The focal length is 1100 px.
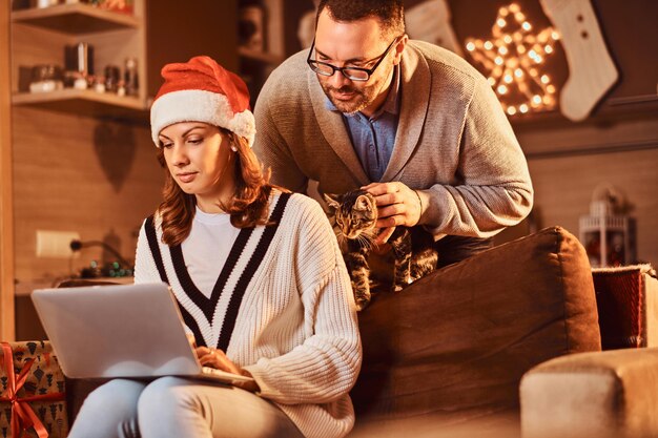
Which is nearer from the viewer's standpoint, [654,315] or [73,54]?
[654,315]

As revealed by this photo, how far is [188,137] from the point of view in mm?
2008

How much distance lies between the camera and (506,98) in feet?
14.1

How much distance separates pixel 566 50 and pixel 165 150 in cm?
249

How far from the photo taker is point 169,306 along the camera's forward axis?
1.64m

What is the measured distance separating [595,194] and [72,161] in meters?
2.00

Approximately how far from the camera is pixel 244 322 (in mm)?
1953

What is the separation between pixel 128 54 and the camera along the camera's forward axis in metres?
3.86

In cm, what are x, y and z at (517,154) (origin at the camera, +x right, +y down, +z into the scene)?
(41, -14, 240)

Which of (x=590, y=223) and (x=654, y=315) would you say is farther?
(x=590, y=223)

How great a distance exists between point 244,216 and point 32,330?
1843mm

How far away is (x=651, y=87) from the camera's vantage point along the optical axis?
157 inches

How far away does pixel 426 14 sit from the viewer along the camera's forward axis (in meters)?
4.37

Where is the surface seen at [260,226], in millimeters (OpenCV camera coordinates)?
(-126, 13, 2012)

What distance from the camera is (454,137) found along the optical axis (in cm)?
233

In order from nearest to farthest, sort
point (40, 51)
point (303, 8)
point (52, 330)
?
point (52, 330) → point (40, 51) → point (303, 8)

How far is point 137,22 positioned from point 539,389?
267 centimetres

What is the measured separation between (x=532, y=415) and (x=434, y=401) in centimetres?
49

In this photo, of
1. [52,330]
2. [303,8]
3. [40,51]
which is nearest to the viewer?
[52,330]

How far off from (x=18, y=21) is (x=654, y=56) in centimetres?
225

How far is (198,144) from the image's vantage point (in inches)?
79.0

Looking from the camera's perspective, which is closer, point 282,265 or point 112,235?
point 282,265

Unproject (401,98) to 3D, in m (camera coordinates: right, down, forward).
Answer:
(0.16, -0.26, 2.37)
